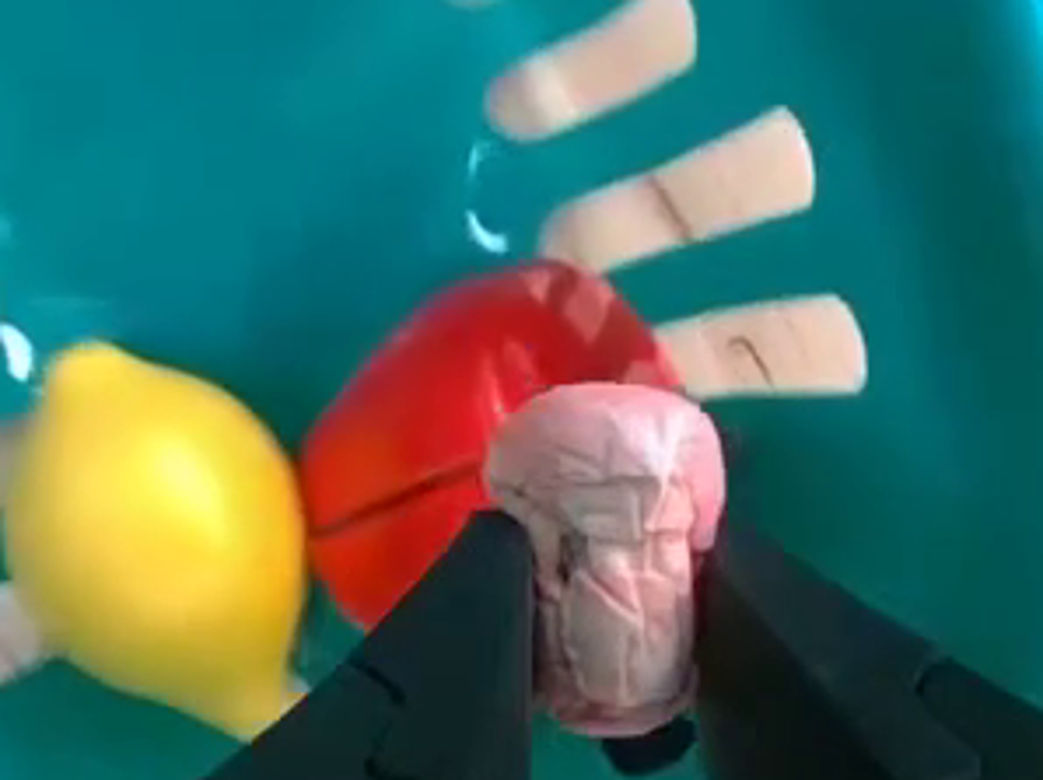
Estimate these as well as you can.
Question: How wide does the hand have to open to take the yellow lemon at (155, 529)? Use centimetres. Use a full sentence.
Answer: A grasp on the yellow lemon at (155, 529) requires a jaw opening of about 4.5cm.

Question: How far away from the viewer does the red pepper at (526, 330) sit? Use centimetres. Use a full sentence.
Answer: The red pepper at (526, 330) sits 16.8cm from the camera.

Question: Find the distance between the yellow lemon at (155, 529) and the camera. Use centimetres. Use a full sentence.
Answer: Relative to the camera, the yellow lemon at (155, 529) sits at a depth of 16.2cm.

